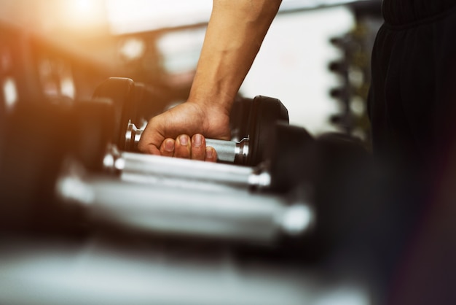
<question>Depth-wise, how much farther is the rubber coated weight at (264, 126) than the spot at (143, 259)? I need it in millimetres.</question>
<answer>248</answer>
<question>whats closer to the camera the dumbbell weight plate at (119, 103) or the spot at (129, 227)</question>
<answer>spot at (129, 227)</answer>
<question>Which would the camera see as farther away: the spot at (317, 141) or the spot at (412, 95)?</question>
<answer>spot at (412, 95)</answer>
<question>Length of the straight line joining the rubber coated weight at (264, 126) and the dumbbell weight plate at (119, 103)? I need it in millimetres.</question>
<answer>175</answer>
<question>Tell me the distance between the spot at (143, 259) and the spot at (412, 95). I need it in millimetres.</question>
<answer>440</answer>
<question>From the spot at (129, 227), how far is the spot at (317, 141)? I need it in millimetres.</question>
<answer>188</answer>
